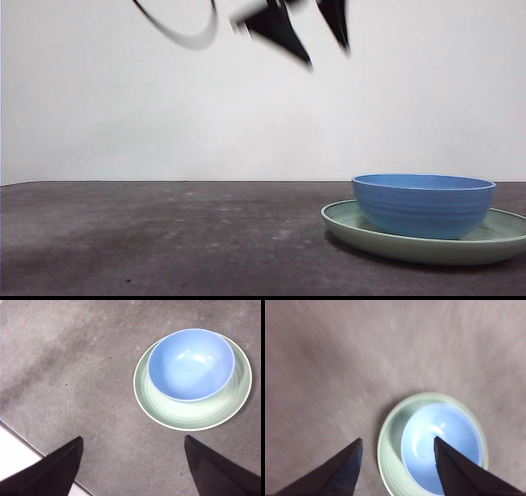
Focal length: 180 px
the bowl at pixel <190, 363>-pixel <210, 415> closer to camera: Pixel <210, 415>.
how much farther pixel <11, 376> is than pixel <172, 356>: 13 centimetres.
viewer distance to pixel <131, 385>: 39 centimetres.
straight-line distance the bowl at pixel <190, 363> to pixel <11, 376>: 46 centimetres.
